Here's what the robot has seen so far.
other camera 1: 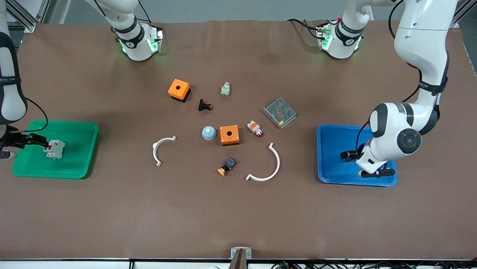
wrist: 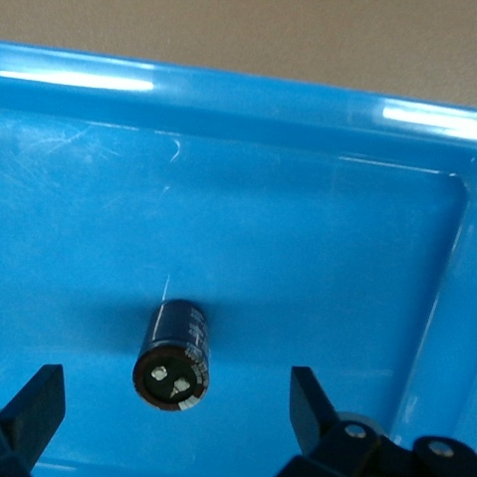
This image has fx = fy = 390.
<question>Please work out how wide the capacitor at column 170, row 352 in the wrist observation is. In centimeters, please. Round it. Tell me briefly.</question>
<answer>About 3 cm, judging by the image.</answer>
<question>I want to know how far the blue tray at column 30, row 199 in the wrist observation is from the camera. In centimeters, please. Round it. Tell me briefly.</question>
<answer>Roughly 18 cm from the viewpoint.</answer>
